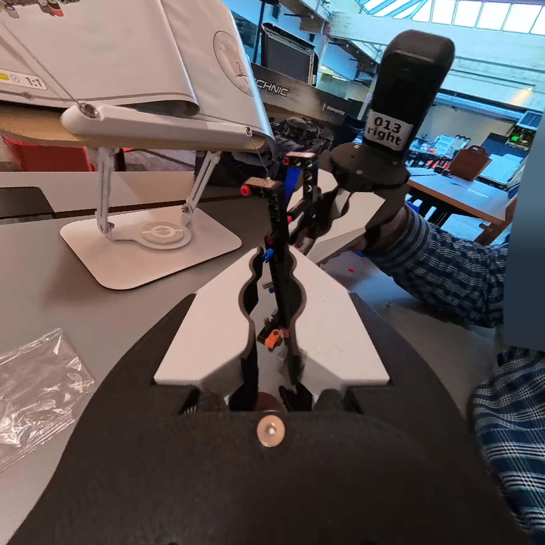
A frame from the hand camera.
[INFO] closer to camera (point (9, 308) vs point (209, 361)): Point (209, 361).
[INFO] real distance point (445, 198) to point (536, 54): 5.929 m.
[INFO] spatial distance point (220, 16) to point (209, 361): 0.467 m.
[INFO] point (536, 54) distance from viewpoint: 4.191 m.
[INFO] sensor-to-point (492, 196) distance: 2.072 m.
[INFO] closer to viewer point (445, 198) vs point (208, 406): Point (208, 406).
